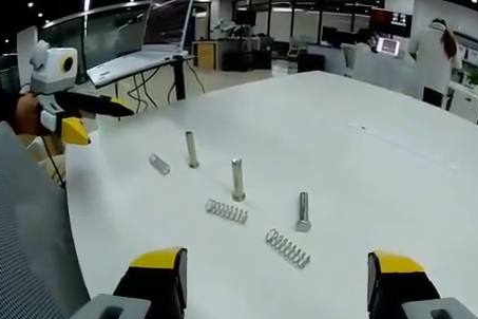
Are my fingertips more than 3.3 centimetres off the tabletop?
yes
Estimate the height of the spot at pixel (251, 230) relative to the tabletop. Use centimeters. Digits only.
0.0
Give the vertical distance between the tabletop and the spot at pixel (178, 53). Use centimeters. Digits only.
15.5
